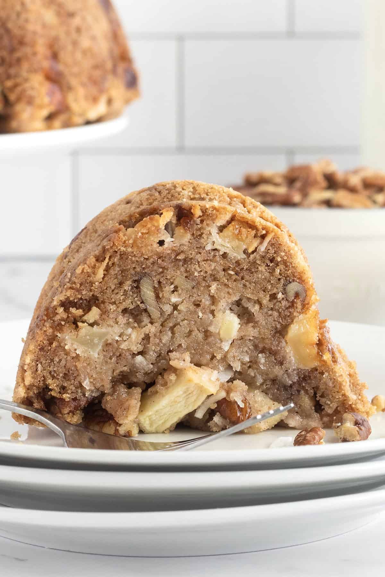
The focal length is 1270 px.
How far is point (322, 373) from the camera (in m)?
0.376
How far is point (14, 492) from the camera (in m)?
0.313
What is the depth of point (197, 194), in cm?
37.1
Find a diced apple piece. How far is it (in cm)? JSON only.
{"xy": [175, 397], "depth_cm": 36.4}
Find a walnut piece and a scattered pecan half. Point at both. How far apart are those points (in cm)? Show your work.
Walnut piece: pixel (149, 297), depth ≈ 36.6 cm
Scattered pecan half: pixel (353, 427), depth ≈ 35.7 cm
Gap in the image plane ≈ 6.8 cm
Depth gap = 36.6 - 35.7 = 0.9 cm
Straight-line distance = √(gap in the image plane² + depth gap²) = √(6.8² + 0.9²) = 6.9 cm
